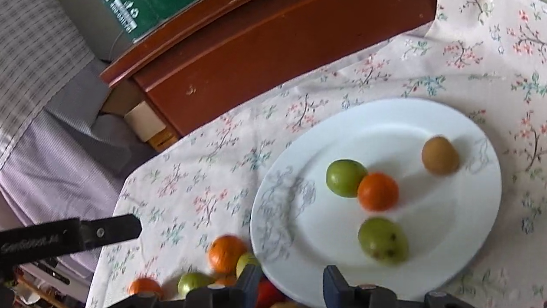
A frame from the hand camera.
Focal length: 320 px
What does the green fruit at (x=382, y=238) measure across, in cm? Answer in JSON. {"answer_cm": 3.6}
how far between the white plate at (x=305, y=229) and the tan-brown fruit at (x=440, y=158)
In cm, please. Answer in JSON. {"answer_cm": 11.8}
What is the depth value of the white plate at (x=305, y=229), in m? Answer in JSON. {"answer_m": 0.257}
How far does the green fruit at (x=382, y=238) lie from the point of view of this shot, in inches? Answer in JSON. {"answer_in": 7.6}
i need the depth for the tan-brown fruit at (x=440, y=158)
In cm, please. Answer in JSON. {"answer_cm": 21.4}
